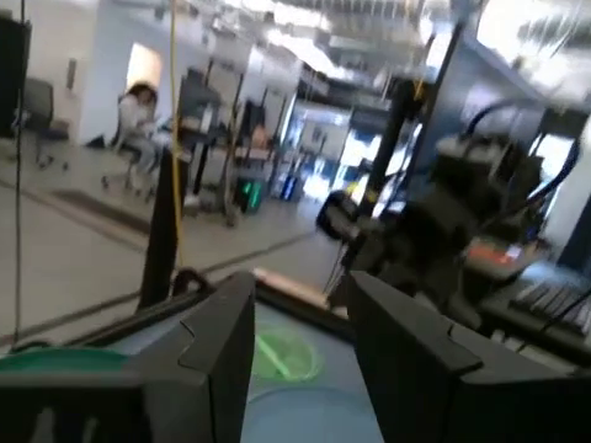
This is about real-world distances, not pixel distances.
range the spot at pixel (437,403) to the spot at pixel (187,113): 4.59 m.
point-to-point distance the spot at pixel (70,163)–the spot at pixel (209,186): 1.94 m.
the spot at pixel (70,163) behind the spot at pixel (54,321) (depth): 3.06 m.
